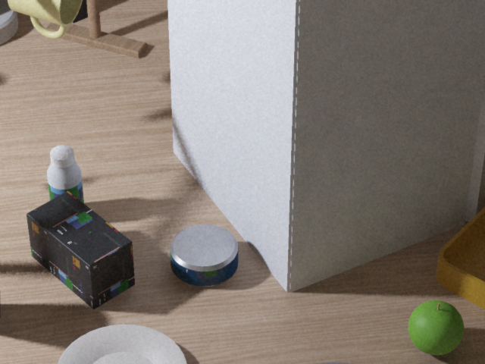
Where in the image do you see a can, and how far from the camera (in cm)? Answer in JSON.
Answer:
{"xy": [204, 255], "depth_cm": 175.7}

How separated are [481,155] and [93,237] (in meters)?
0.492

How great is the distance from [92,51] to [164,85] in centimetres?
14.0

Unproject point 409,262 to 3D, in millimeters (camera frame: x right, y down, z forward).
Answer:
(211, 102, 1799)

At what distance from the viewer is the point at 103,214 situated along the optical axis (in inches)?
73.49

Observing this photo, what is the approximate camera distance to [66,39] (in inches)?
85.39

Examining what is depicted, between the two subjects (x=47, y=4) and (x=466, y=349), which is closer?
(x=466, y=349)

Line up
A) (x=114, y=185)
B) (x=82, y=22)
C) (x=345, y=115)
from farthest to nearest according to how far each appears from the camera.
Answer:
(x=82, y=22)
(x=114, y=185)
(x=345, y=115)

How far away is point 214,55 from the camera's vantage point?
172.7 centimetres

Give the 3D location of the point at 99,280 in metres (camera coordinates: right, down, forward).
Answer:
(-0.172, 0.118, 1.712)

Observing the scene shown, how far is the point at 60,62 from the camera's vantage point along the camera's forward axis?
2127 mm

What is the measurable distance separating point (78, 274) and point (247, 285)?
0.689ft

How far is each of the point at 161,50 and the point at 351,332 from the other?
2.089 feet

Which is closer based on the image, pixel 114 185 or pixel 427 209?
pixel 427 209

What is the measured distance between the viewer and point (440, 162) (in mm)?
1754

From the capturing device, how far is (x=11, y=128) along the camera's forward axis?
6.580 feet

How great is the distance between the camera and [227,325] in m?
1.714

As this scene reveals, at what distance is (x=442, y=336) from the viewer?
5.381 feet
